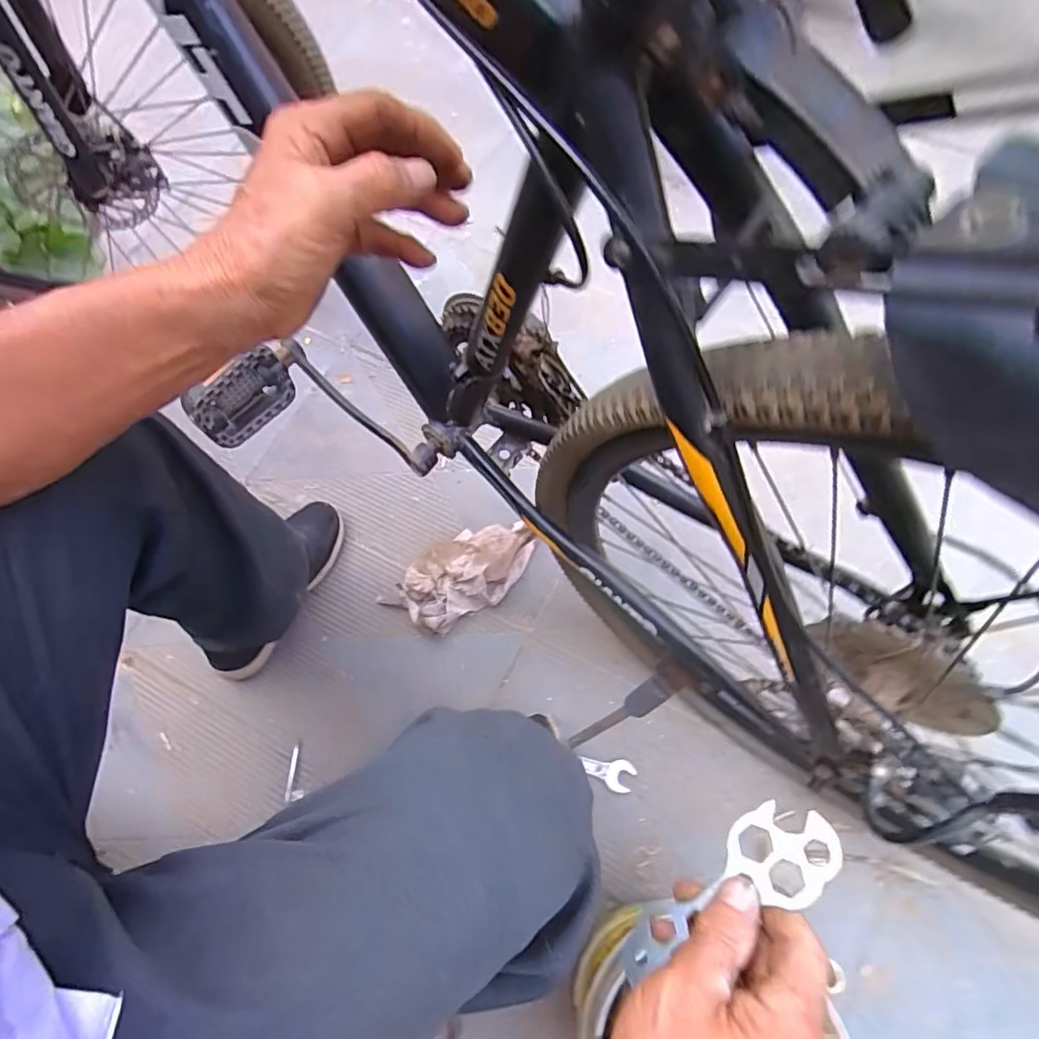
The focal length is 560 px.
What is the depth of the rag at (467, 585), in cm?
77.1
